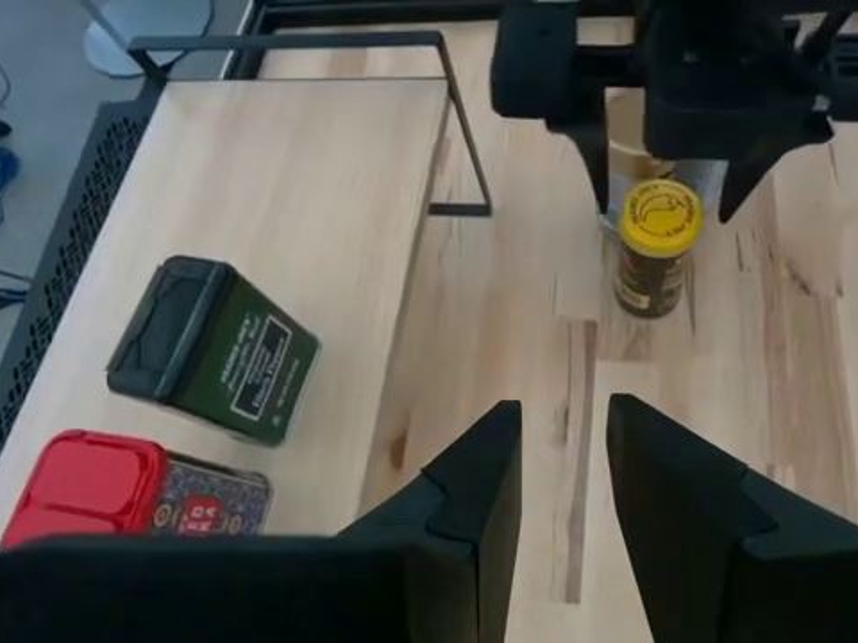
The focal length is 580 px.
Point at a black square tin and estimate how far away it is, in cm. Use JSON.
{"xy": [211, 349], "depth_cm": 21.8}
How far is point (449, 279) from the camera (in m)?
0.468
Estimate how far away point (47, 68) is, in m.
1.711
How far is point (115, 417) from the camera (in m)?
0.293
